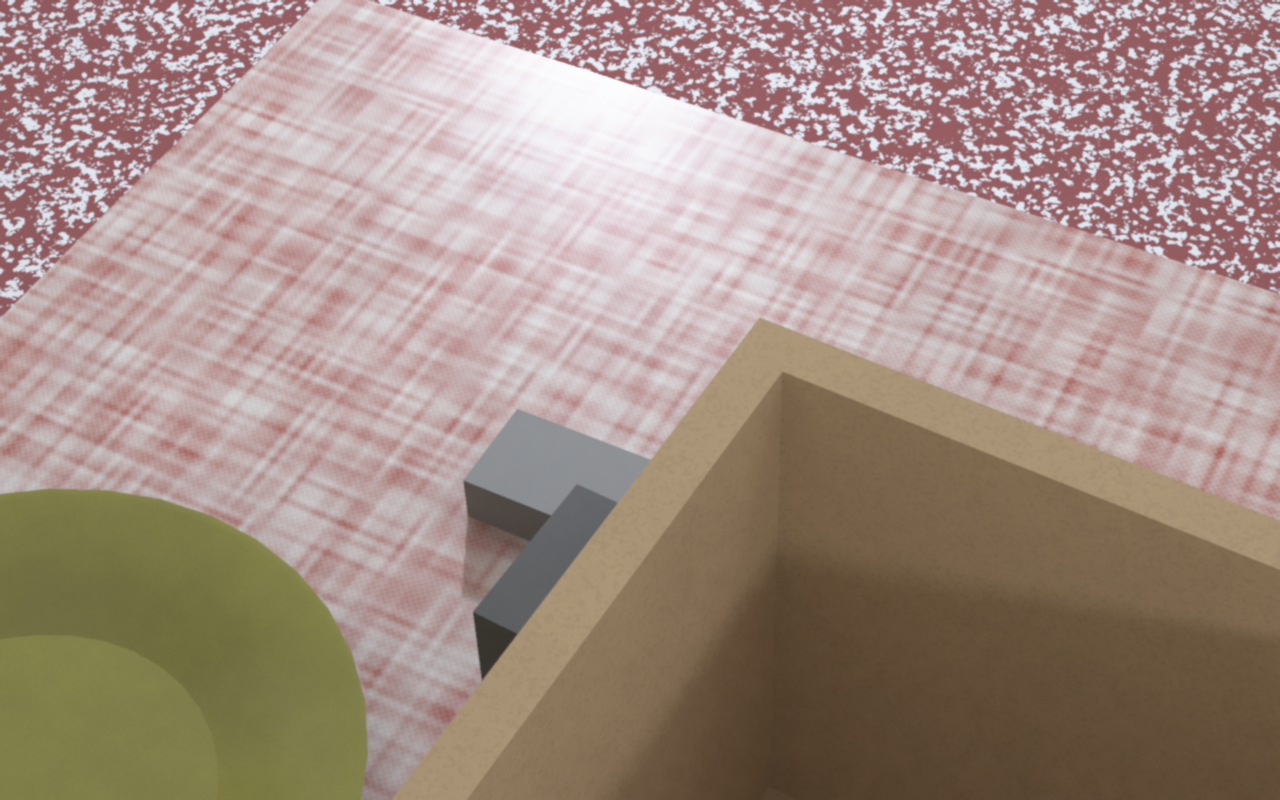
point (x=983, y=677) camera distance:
0.538 m
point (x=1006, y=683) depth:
0.535 m
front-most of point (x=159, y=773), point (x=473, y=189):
point (x=159, y=773)
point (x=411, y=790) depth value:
0.429 m
